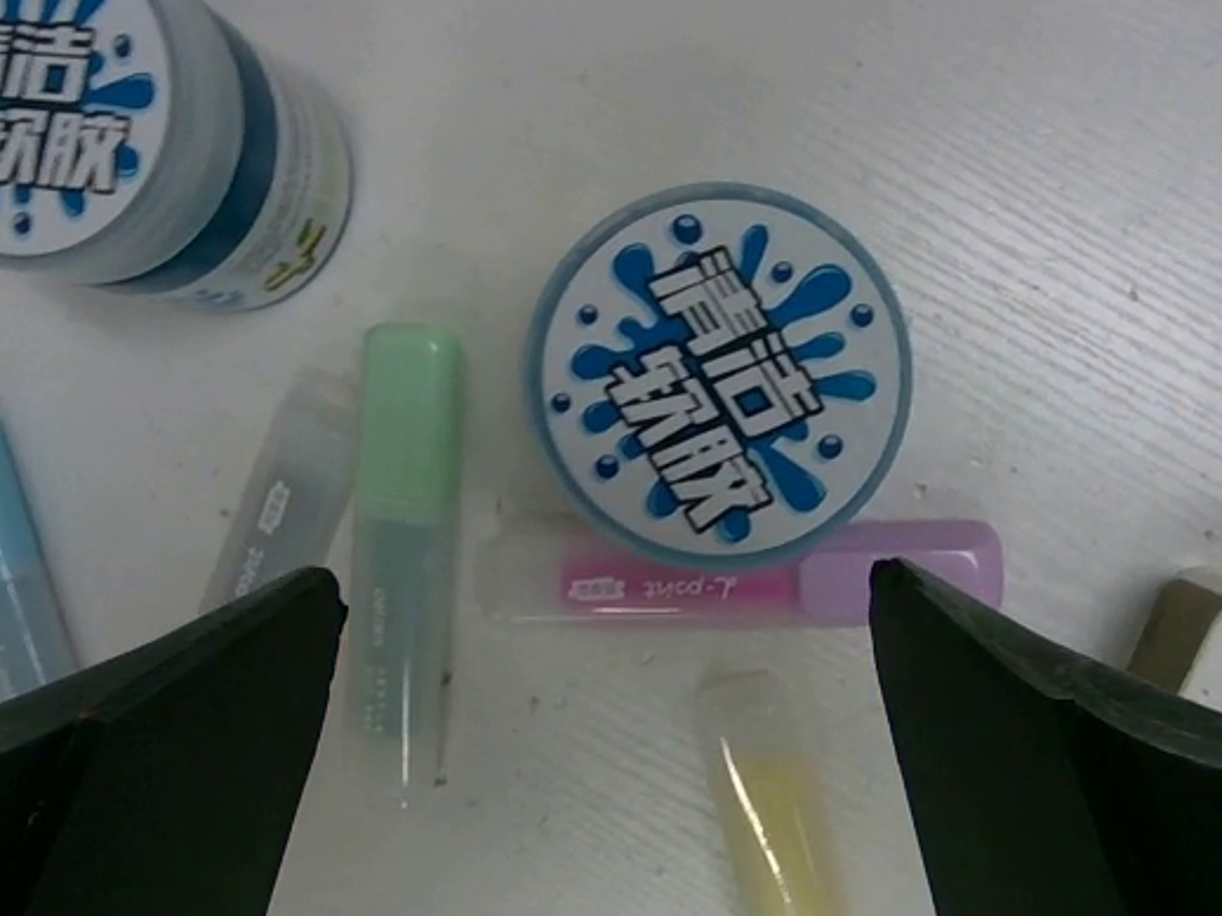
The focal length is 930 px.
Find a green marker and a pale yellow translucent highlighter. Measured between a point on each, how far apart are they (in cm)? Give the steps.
Green marker: pixel (413, 361), depth ~ 21.3 cm
Pale yellow translucent highlighter: pixel (764, 782), depth ~ 22.0 cm
Gap across the image ~ 12.8 cm
Depth gap = 22.0 - 21.3 = 0.7 cm
Straight-line distance = sqrt(gap across the image**2 + depth gap**2) = sqrt(12.8**2 + 0.7**2) = 12.8 cm
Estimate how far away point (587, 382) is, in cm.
15.4
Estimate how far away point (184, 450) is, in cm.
23.7
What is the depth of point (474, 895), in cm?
23.6
